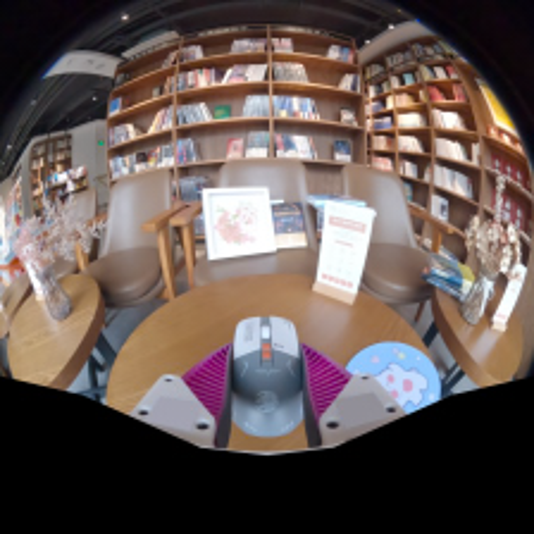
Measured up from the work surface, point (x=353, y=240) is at 142 millimetres.
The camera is 292 millimetres above the work surface.
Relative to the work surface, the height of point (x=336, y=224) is 168 millimetres.
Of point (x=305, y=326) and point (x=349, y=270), point (x=305, y=326) is lower.
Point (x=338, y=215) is 187 millimetres above the work surface.
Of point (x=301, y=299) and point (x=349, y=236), point (x=349, y=236) is higher.
